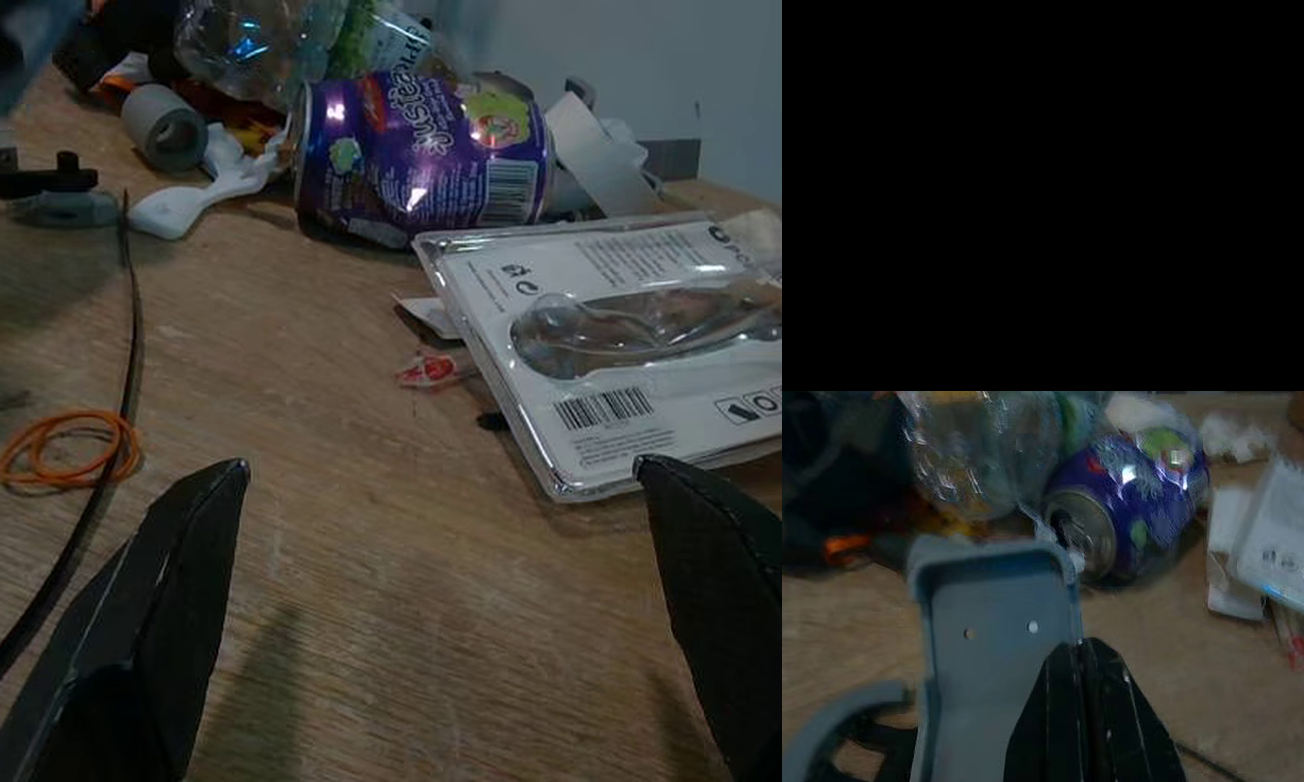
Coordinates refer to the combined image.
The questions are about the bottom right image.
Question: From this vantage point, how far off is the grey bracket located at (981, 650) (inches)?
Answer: Roughly 4.8 in

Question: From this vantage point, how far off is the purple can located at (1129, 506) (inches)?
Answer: Roughly 8.3 in

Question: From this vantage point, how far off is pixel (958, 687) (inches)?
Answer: Roughly 4.8 in

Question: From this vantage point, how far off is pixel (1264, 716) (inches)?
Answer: Roughly 7.1 in

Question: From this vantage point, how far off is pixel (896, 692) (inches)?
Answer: Roughly 6.4 in

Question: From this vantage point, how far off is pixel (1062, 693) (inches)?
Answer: Roughly 3.3 in

